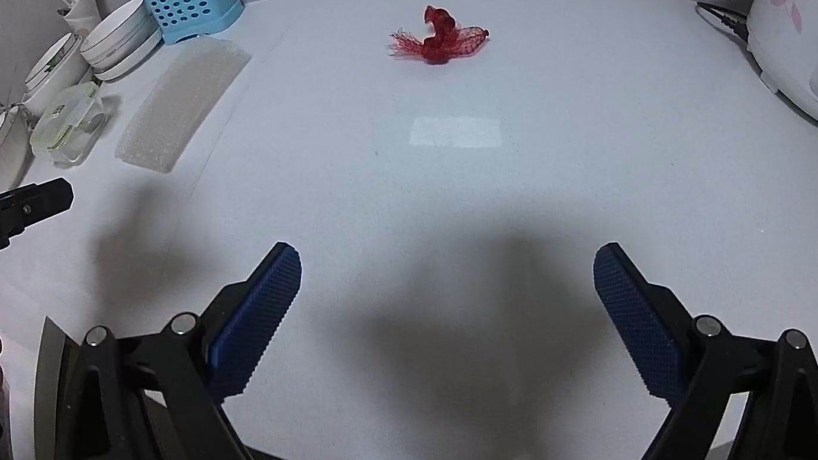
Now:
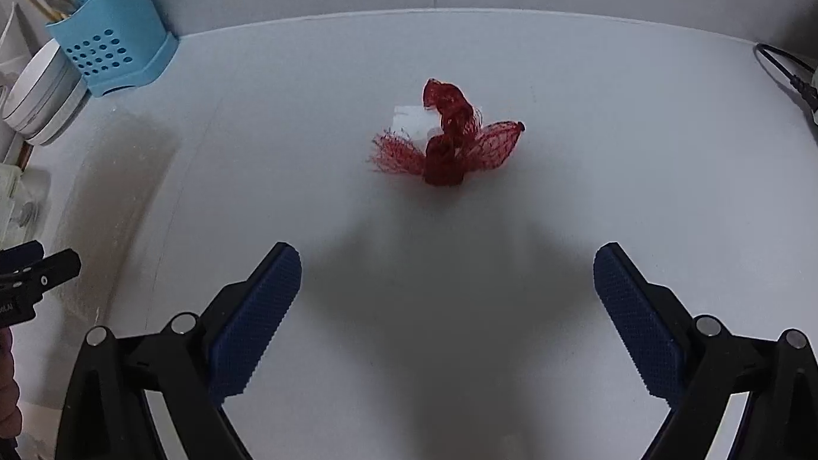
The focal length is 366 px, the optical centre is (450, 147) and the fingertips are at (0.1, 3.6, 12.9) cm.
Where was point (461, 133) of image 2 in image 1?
[446, 34]
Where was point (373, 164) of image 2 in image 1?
[388, 49]
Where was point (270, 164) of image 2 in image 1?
[318, 60]
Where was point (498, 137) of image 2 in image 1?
[470, 37]
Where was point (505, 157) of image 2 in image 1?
[476, 50]
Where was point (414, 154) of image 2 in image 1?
[415, 42]
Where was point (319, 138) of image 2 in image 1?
[353, 44]
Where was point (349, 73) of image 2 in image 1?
[375, 13]
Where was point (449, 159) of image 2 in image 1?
[438, 49]
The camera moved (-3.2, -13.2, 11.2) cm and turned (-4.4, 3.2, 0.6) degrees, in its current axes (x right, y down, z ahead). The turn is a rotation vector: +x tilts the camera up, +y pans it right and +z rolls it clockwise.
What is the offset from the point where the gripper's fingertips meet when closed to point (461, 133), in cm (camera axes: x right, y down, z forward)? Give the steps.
In image 1: (446, 34)
Lens distortion: small
With the camera's turn undone = (446, 34) rotated by (4.4, -3.2, -0.6) degrees = (424, 2)
Parallax in y = 2 - 133 = -131 px
Pixels from centre = 2 - 147 = -145 px
Depth = (focal length * move down - pixels from centre * move ahead) / parallax = (366 * (-13.2) - (-145) * 11.2) / (-131) = (-4831.2 - (-1624)) / (-131) = -3207.2 / (-131) = 24.5 cm
Right of the camera = (x - centre x) * depth / focal length = (461 - 450) * 24.5 / 366 = 0.7 cm
Down from the camera = (y - centre y) * depth / focal length = (133 - 147) * 24.5 / 366 = -0.9 cm
Offset = (right, down, depth) - fingertips = (0.7, -0.9, 24.5) - (0.1, 3.6, 12.9) = (0.6, -4.5, 11.6) cm
Would closing now pinch that exact spot? no
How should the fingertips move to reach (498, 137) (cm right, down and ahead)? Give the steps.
In image 1: (470, 37)
Lens distortion: small
With the camera's turn undone = (470, 37) rotated by (4.4, -3.2, -0.6) degrees = (448, 6)
Parallax in y = 6 - 137 = -131 px
Pixels from centre = 6 - 147 = -141 px
Depth = (focal length * move down - pixels from centre * move ahead) / parallax = (366 * (-13.2) - (-141) * 11.2) / (-131) = (-4831.2 - (-1579.2)) / (-131) = -3252 / (-131) = 24.8 cm
Right of the camera = (x - centre x) * depth / focal length = (498 - 450) * 24.8 / 366 = 3.3 cm
Down from the camera = (y - centre y) * depth / focal length = (137 - 147) * 24.8 / 366 = -0.7 cm
Offset = (right, down, depth) - fingertips = (3.3, -0.7, 24.8) - (0.1, 3.6, 12.9) = (3.2, -4.3, 11.9) cm
Would closing now pinch that exact spot? no
